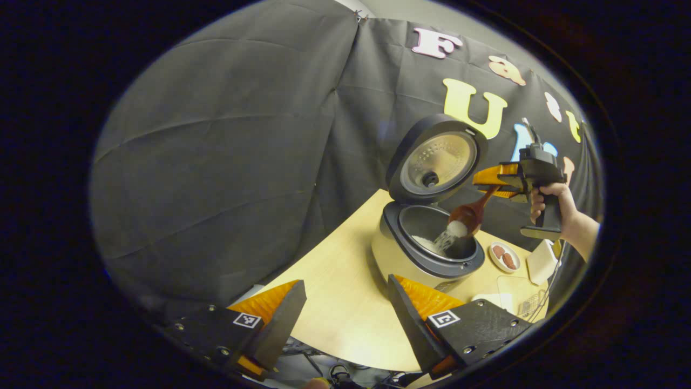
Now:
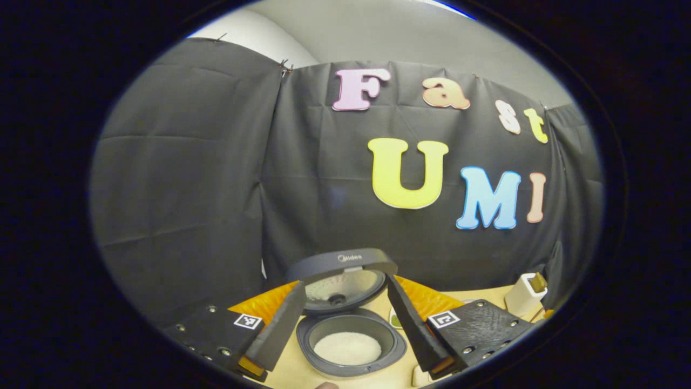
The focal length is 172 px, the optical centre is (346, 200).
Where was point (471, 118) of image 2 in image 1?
[526, 93]
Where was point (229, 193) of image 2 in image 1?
[307, 93]
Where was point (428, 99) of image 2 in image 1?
[493, 68]
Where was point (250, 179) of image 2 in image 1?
[328, 86]
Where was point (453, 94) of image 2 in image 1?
[513, 73]
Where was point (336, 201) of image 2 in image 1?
[409, 118]
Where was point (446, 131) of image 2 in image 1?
[506, 93]
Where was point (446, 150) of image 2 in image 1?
[505, 105]
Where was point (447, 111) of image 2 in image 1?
[507, 81]
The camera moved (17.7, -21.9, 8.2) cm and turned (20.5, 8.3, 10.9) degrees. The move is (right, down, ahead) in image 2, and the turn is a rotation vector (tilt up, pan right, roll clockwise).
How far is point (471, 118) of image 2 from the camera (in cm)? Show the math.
Same point in image 1: (526, 93)
Lens distortion: too large to triangulate
Depth ≈ 59.8 cm
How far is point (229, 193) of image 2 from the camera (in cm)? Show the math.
Same point in image 1: (307, 93)
Lens distortion: too large to triangulate
Depth ≈ 65.4 cm
